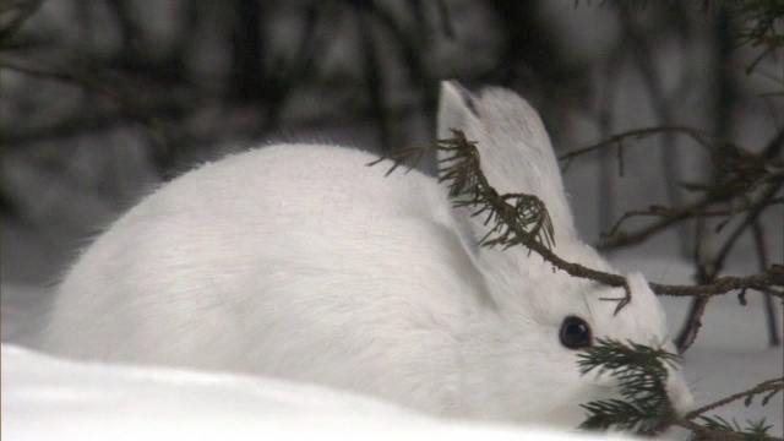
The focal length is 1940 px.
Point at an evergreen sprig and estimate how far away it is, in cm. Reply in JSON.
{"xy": [500, 207], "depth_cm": 103.6}
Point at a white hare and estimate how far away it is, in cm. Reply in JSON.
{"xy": [360, 278], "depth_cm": 117.1}
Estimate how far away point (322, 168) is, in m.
1.251
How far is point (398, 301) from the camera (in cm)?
116.7
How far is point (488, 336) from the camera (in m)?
1.165
